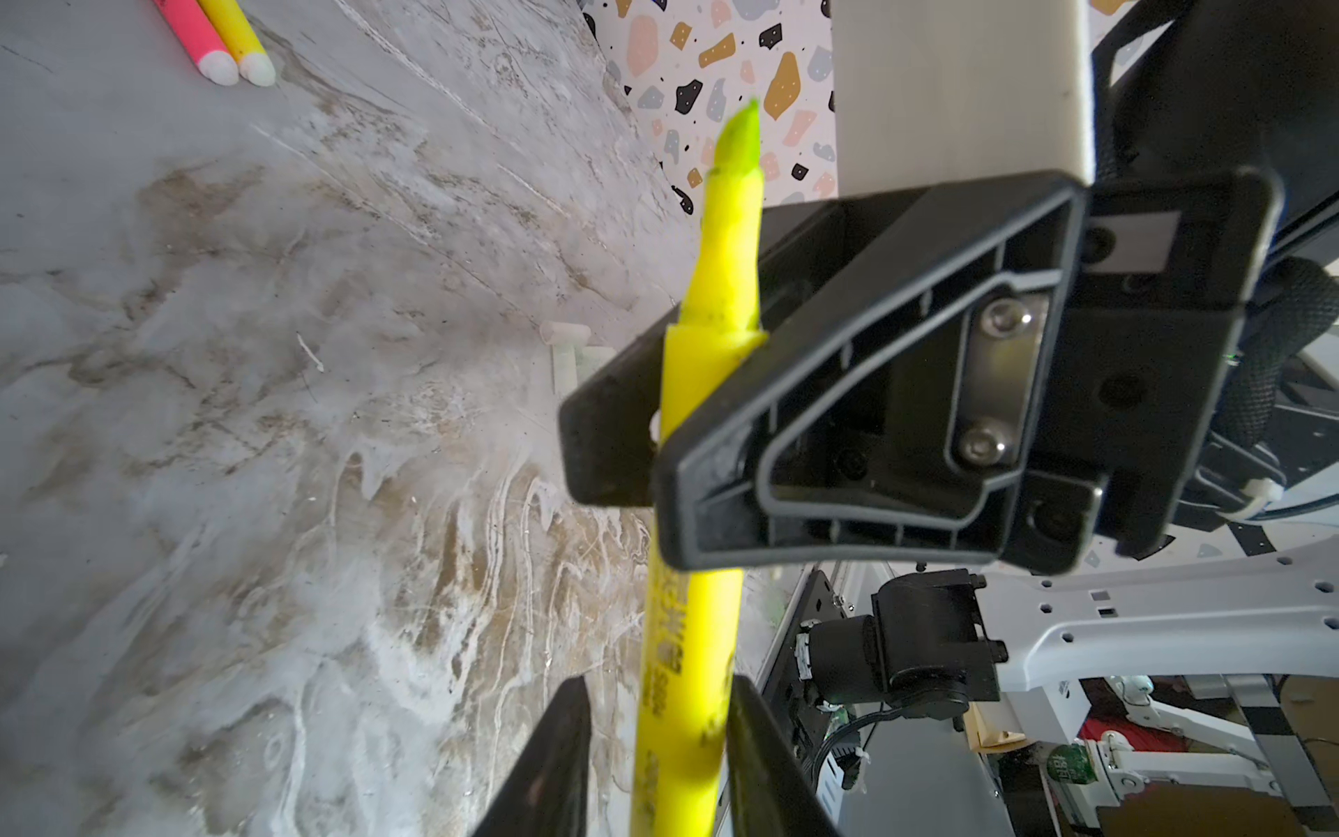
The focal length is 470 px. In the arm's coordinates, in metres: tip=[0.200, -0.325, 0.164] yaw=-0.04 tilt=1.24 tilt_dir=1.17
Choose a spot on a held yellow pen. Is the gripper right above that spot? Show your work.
Held yellow pen: at (689, 653)
Spot straight below the gripper: (371, 760)
Gap right in the picture ~ -0.014 m (measured parallel to the ground, though from here the point appears right of the landing spot)
Gap up in the picture ~ 0.004 m
Picture right, in the arm's axes = (cos(yaw), sin(yaw)) = (cos(-0.04), sin(-0.04)) = (0.999, -0.040)
Picture up, in the arm's axes = (-sin(yaw), cos(yaw)) = (0.040, 0.999)
Move = gap right * picture right + gap up * picture up = -0.014 * (0.999, -0.040) + 0.004 * (0.040, 0.999) = (-0.014, 0.005) m
Goal = tip + move = (0.200, -0.325) + (-0.014, 0.005) = (0.186, -0.320) m
Distance to move = sqrt((-0.014)**2 + 0.005**2) = 0.015 m
Lined up (within 0.02 m)? 0.015 < 0.02, so yes
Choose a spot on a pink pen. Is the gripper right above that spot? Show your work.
Pink pen: at (190, 32)
Spot straight below the gripper: (371, 760)
Gap right in the picture ~ -0.171 m
Gap up in the picture ~ 0.258 m
Picture right, in the arm's axes = (cos(yaw), sin(yaw)) = (cos(-0.04), sin(-0.04)) = (0.999, -0.040)
Picture up, in the arm's axes = (-sin(yaw), cos(yaw)) = (0.040, 0.999)
Move = gap right * picture right + gap up * picture up = -0.171 * (0.999, -0.040) + 0.258 * (0.040, 0.999) = (-0.161, 0.265) m
Goal = tip + move = (0.200, -0.325) + (-0.161, 0.265) = (0.039, -0.060) m
Distance to move = sqrt((-0.161)**2 + 0.265**2) = 0.310 m
Lined up (within 0.02 m)? 0.310 >= 0.02, so no
